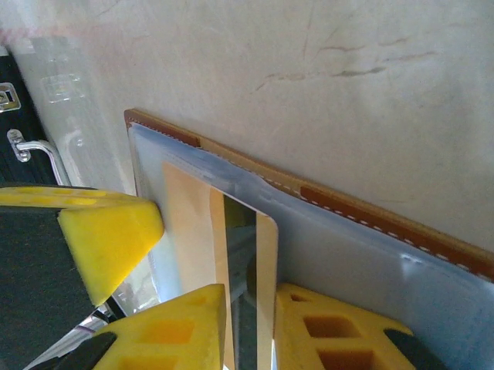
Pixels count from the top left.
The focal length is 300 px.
Q: Sideways and up-down adjustment to point the claw at the glossy tan credit card at column 189, row 232? Measure in cm. Return JSON. Positive means right and down.
A: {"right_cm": -2.2, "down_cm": -0.5}
Q: How far in front of the end effector tip, along its axis, is the glossy tan credit card at column 189, row 232? Measure in cm. Return JSON.
A: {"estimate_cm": 2.9}
